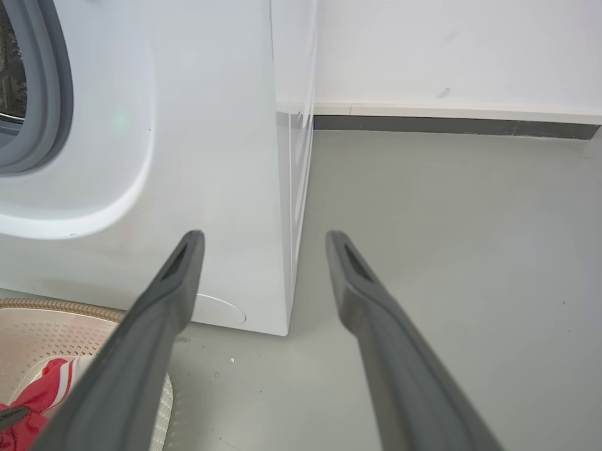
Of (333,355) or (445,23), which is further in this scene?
(445,23)

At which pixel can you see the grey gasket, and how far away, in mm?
(49, 94), 195 mm

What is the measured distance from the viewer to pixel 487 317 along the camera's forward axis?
51.2 centimetres

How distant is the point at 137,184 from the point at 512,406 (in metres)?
0.53

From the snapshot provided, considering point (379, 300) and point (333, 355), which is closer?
point (379, 300)

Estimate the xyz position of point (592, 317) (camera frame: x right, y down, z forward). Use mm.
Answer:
(449, 142, 514)

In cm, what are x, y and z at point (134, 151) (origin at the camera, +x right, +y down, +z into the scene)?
(-13.2, -5.9, 22.7)

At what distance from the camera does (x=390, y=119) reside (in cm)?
82.2

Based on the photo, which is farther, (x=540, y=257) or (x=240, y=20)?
(x=540, y=257)

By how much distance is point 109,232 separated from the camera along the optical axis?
28.9cm

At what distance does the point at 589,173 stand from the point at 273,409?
32.39 inches

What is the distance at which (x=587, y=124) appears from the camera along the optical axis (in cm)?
76.8

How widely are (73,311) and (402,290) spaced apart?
0.49 meters

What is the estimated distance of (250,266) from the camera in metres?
0.31

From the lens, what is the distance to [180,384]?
1.429 ft

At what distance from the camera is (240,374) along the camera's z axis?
448 mm

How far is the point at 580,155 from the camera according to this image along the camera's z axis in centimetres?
77.0

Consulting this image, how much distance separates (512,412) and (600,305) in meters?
0.25
